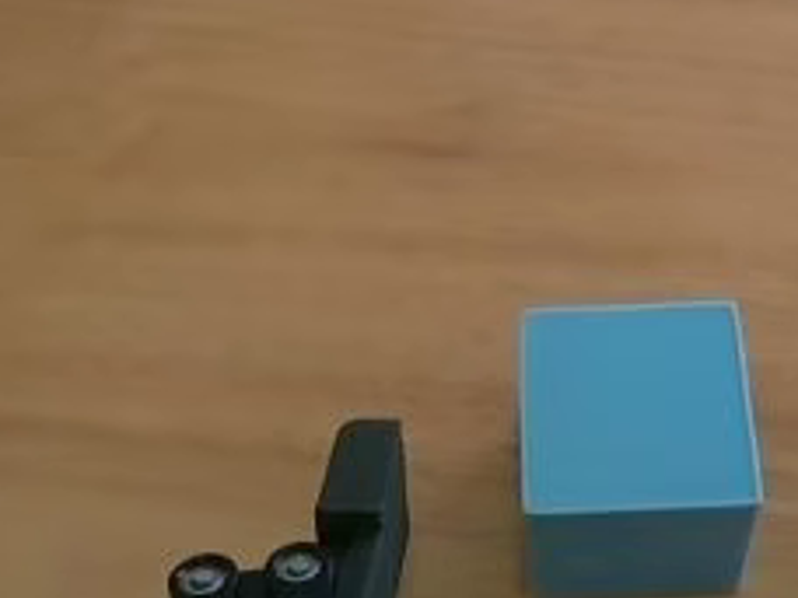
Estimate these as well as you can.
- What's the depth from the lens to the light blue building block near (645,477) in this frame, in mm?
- around 174 millimetres
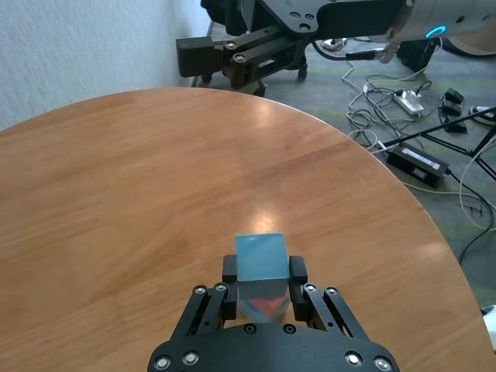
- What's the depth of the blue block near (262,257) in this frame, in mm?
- around 177 millimetres
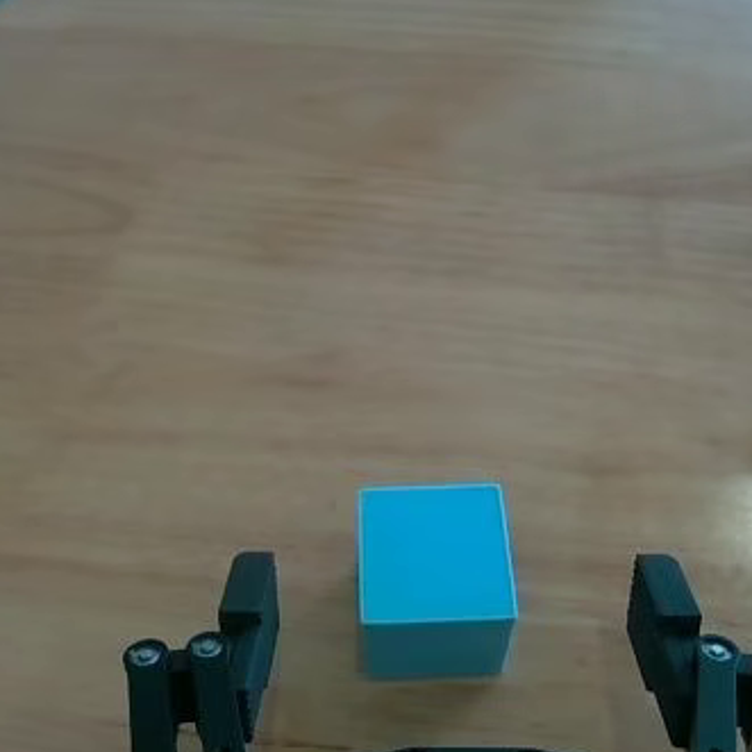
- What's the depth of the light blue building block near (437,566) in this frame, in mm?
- around 176 millimetres
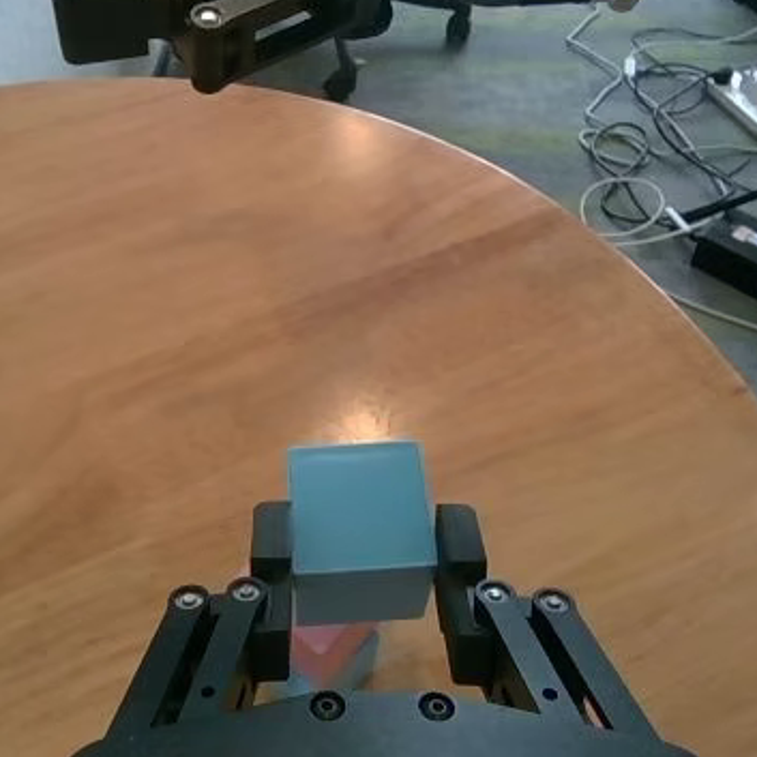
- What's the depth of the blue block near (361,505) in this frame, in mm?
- around 178 millimetres
